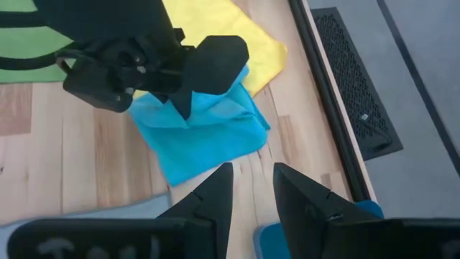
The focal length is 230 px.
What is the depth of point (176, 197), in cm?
35.4
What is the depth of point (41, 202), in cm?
32.3
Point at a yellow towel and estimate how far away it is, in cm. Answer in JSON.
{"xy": [206, 17], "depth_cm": 46.3}
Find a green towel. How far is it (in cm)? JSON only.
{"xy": [27, 42], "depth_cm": 38.6}
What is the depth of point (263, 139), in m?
0.395
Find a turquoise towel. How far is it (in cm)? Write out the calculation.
Location: (195, 143)
Opposite edges: (148, 145), (251, 100)
Apparent span = √((251 − 148)² + (145 − 100)²) = 112 px
Real span ≈ 18.6 cm
Distance = focal length × real span / apparent span = 230 × 18.6 / 112 = 38.2 cm
